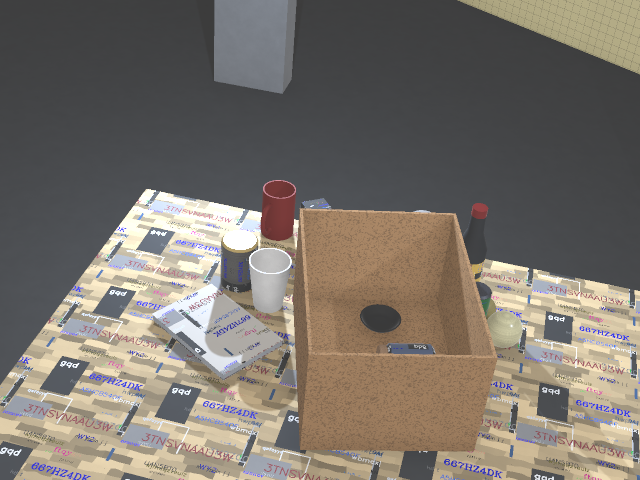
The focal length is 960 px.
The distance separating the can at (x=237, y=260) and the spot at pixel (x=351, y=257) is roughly 0.22 meters.
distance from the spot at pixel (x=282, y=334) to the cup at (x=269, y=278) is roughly 0.11 meters
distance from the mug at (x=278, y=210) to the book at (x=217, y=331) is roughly 0.34 meters
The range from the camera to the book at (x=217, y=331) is 1.82 meters.
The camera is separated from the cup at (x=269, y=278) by 1.83 meters.
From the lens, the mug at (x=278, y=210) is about 2.04 meters away.
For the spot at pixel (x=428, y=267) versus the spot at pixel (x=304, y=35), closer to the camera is the spot at pixel (x=428, y=267).
